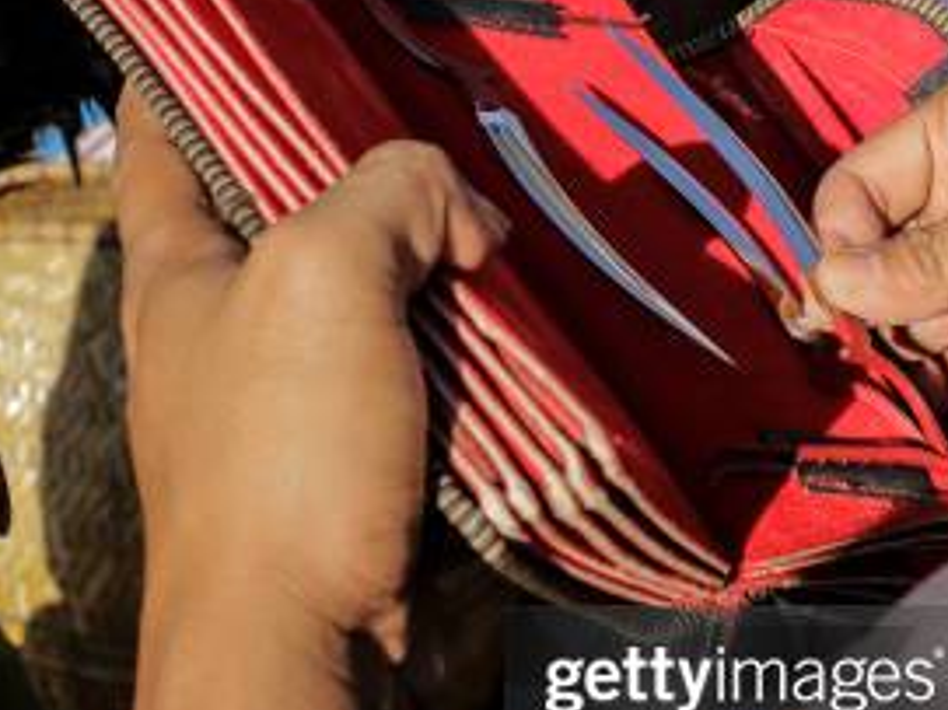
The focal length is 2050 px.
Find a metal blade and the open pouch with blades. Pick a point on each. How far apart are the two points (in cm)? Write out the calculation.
Metal blade: pixel (578, 225), depth ≈ 43.1 cm
Open pouch with blades: pixel (603, 260), depth ≈ 42.9 cm
Gap across the image ≈ 0.9 cm
Depth gap = 43.1 − 42.9 = 0.2 cm
Straight-line distance = √(gap across the image² + depth gap²) = √(0.9² + 0.2²) = 0.9 cm
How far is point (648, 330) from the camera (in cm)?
43.5
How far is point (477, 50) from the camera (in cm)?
46.3
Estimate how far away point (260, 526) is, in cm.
38.7
